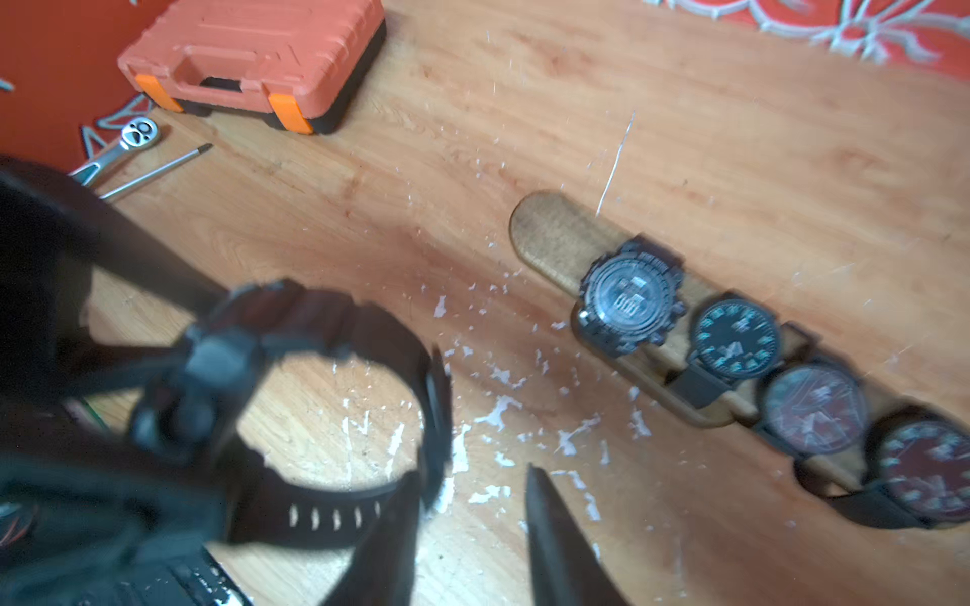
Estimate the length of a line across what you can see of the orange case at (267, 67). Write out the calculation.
True size ≈ 28.1 cm
Edge pixels: (119, 67), (370, 67)
Apparent size = 370 − 119 = 251 px
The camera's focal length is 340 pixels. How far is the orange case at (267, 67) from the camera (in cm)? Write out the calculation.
Distance from the camera = focal length × true size ÷ apparent size = 340 × 28.1 ÷ 251 = 38.1 cm
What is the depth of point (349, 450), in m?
0.26
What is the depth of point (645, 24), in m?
0.43
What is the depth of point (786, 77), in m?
0.38
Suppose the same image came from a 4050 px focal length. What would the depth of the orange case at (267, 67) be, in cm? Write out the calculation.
Distance from the camera = focal length × true size ÷ apparent size = 4050 × 28.1 ÷ 251 = 453.4 cm
